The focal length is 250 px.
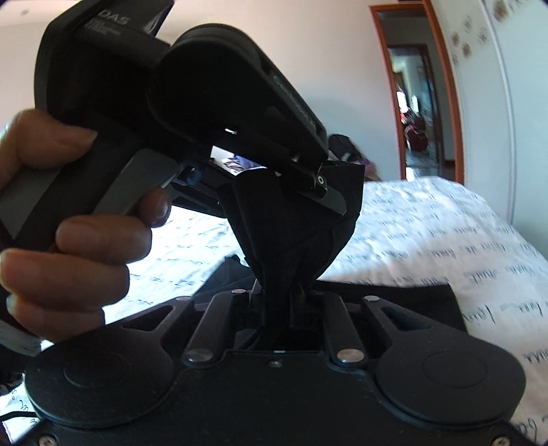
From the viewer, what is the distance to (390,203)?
1.538 feet

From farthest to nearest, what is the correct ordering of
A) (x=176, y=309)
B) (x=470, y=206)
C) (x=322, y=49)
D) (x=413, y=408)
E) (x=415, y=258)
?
(x=322, y=49) → (x=470, y=206) → (x=415, y=258) → (x=176, y=309) → (x=413, y=408)

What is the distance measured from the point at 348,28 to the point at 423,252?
2765 millimetres

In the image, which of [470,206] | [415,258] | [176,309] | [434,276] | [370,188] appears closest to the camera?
[176,309]

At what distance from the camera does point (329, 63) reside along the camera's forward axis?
7.422ft

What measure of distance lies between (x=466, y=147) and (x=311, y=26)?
2070 mm

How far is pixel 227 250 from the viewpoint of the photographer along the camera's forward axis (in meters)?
0.415

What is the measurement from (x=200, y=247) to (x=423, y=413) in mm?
447

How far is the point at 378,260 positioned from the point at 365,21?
9.217ft

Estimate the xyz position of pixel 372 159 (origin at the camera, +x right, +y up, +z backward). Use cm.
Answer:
(100.6, 67.2, -249.7)

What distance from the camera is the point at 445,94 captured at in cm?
285.8

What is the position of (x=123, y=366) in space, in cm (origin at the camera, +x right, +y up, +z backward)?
(-3.6, -3.4, -4.5)

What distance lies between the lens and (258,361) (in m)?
0.055

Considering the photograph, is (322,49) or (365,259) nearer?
(365,259)

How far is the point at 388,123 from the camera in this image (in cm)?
230.1

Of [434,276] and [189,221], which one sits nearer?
[434,276]

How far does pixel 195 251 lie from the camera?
0.439m

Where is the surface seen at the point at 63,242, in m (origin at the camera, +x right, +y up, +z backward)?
(-0.073, -0.007, -0.064)

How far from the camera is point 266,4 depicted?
7.051ft

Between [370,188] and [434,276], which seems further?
[370,188]

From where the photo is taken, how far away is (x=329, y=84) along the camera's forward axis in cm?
235.5

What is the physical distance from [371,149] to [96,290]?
273.4cm

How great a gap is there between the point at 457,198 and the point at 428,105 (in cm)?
419.8
